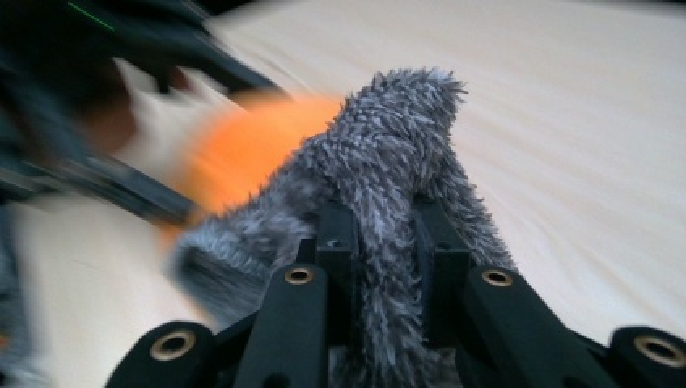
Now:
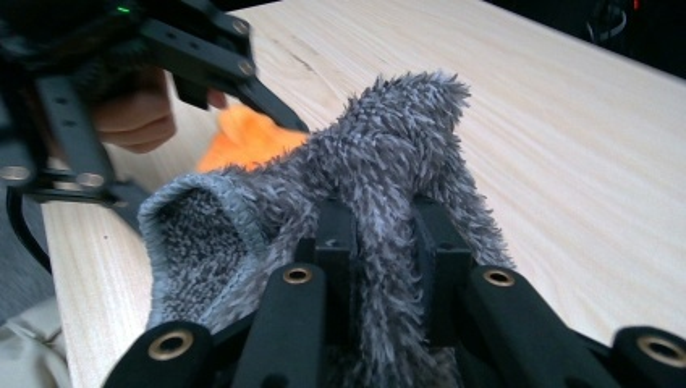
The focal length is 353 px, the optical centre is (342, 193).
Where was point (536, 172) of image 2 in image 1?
[517, 123]
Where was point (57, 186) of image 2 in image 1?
moved
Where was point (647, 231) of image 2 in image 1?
[647, 163]
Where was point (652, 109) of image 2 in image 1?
[639, 38]
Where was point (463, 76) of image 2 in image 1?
[432, 44]
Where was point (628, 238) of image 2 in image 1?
[625, 173]
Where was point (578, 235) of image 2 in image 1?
[569, 179]
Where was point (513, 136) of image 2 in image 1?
[490, 92]
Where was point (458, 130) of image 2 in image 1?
hidden
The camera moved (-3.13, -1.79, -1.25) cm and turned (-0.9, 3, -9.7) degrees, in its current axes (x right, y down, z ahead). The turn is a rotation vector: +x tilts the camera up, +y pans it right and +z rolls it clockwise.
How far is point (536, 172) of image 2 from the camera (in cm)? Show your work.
In image 1: (517, 123)
Lens distortion: small
Without the rotation = (517, 123) rotated by (0.9, -3, 9.7) degrees = (504, 147)
Disparity in x = 504 − 536 = -32 px
Pixels from centre = 504 − 342 = 162 px
Depth = (focal length × move right − pixels from centre × move ahead) ÷ disparity = (353 × (-3.13) − 162 × (-1.25)) ÷ (-32) = (-1104.89 − (-202.5)) ÷ (-32) = -902.39 ÷ (-32) = 28.2 cm
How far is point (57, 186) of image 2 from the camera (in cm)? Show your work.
In image 1: it moved, so can't triangulate
Depth by eye ≈ 12.7 cm
